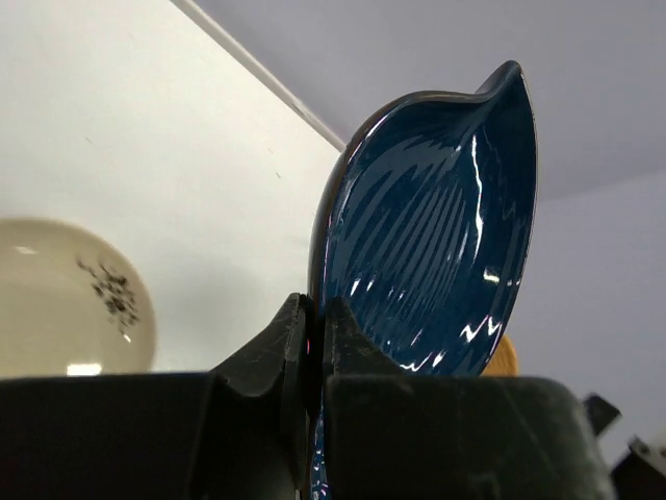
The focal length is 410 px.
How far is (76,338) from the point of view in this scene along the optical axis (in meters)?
0.271

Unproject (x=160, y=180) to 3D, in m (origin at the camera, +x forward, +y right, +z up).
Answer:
(0.360, -0.156, 0.067)

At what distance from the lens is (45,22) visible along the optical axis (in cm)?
30.3

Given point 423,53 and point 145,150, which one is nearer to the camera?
point 145,150

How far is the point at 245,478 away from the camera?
59 mm

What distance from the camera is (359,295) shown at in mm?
160

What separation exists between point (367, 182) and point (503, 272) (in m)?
0.111

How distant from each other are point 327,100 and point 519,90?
19.26 inches

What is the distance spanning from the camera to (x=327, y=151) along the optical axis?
645mm

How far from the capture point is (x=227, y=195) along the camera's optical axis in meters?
0.430

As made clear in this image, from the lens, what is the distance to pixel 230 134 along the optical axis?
45.5 cm

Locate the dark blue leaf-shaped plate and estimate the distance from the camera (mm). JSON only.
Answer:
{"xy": [436, 219], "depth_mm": 181}

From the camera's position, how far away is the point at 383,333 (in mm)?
174

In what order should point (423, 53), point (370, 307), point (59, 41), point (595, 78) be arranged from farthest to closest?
1. point (595, 78)
2. point (423, 53)
3. point (59, 41)
4. point (370, 307)

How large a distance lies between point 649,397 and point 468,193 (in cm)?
79.0

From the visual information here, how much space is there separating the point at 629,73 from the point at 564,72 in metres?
0.095

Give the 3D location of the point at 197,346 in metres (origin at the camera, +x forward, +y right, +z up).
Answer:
(0.355, -0.121, -0.079)

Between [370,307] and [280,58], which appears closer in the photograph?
[370,307]
